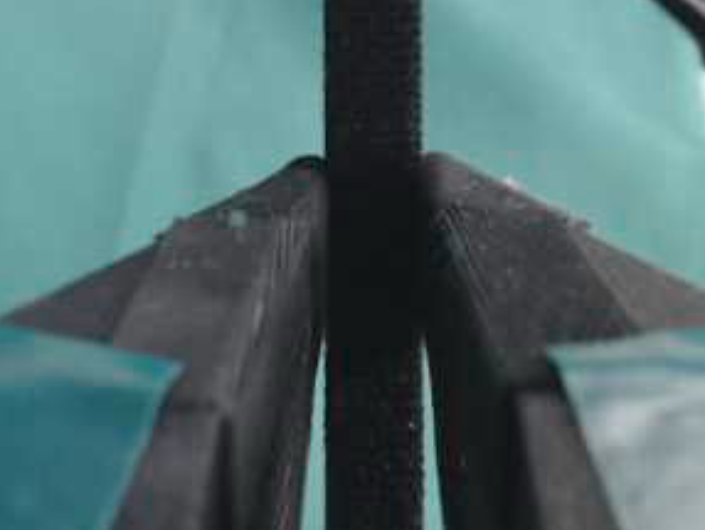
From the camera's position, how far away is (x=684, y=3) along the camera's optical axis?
28.62 inches

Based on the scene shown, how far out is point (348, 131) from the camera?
0.155 m

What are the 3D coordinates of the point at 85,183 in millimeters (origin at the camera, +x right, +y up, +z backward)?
(-74, 22, -430)

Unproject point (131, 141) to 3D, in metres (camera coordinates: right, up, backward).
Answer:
(-0.064, 0.035, -0.451)

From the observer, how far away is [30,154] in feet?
1.385

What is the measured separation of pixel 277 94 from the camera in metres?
0.508

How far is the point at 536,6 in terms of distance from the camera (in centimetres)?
64.4

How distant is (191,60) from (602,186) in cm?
19.4

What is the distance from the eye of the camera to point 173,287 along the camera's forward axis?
10.5 cm

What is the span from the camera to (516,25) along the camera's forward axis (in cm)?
61.9

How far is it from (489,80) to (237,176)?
5.91 inches

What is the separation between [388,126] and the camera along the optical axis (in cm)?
15.5

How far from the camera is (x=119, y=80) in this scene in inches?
18.12

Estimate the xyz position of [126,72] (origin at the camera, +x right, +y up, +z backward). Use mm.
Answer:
(-67, 57, -463)
